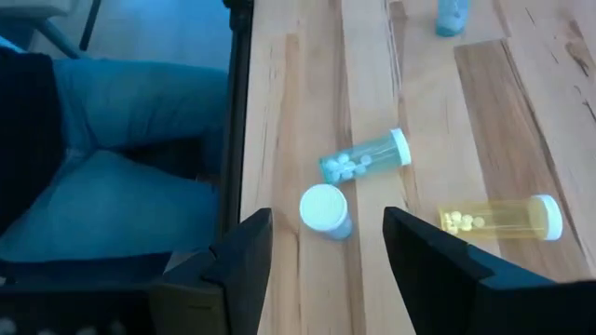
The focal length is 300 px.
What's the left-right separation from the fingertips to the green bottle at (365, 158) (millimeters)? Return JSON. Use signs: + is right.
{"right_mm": 34}
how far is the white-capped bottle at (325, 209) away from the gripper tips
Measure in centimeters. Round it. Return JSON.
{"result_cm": 6}
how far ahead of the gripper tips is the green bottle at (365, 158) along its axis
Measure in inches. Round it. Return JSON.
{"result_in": 4}
